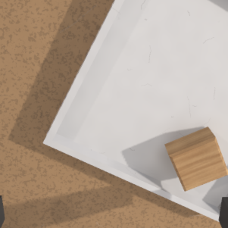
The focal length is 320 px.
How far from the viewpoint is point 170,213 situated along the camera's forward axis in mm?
193

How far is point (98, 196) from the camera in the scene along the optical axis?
0.617 ft

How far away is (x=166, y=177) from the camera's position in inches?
7.11

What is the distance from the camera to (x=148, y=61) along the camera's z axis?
0.157 meters

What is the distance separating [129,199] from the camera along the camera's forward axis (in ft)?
0.621

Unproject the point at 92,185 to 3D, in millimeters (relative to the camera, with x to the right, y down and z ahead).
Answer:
(-12, 41, 185)

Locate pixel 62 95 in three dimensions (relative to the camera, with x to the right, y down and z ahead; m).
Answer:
(-0.026, -0.010, 0.165)

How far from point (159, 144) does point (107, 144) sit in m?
0.028

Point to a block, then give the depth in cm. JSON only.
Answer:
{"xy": [197, 158], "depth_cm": 16.0}

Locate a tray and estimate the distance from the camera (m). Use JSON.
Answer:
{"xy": [189, 83], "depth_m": 0.161}

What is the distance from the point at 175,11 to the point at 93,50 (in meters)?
0.043

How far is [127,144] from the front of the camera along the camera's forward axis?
0.173m

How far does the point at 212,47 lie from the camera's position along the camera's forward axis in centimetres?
15.5

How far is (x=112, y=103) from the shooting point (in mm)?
164
